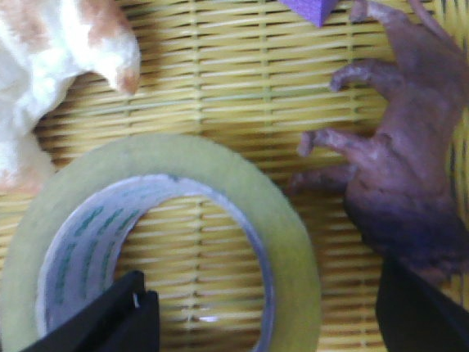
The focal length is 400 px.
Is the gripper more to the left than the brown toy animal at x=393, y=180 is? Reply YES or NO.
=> YES.
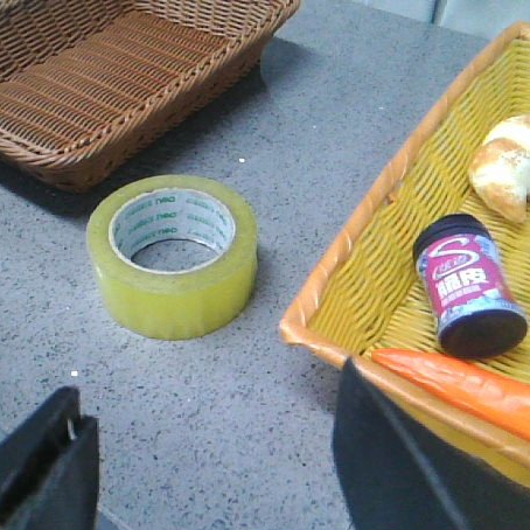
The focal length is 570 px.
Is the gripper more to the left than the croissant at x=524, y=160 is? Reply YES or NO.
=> YES.
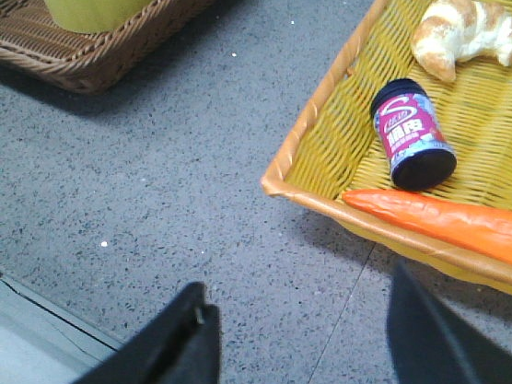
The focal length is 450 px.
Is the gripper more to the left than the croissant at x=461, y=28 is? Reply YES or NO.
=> YES.
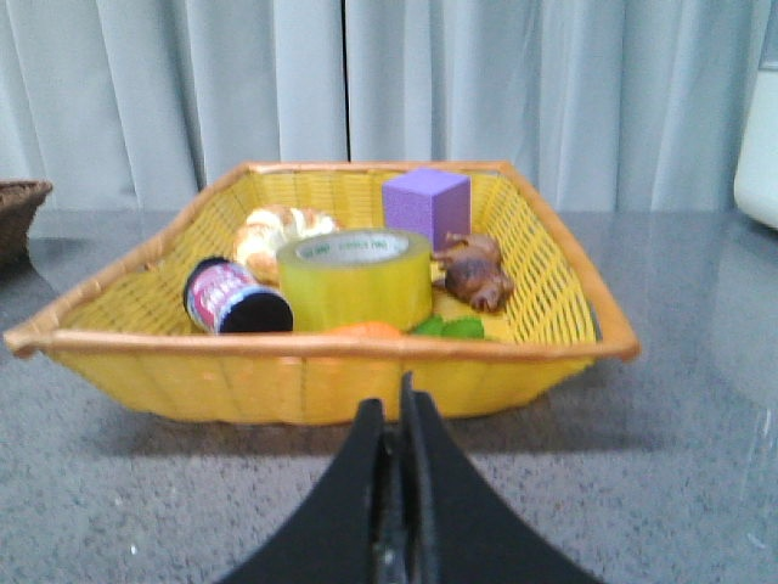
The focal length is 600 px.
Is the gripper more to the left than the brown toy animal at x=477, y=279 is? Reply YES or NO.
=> YES.
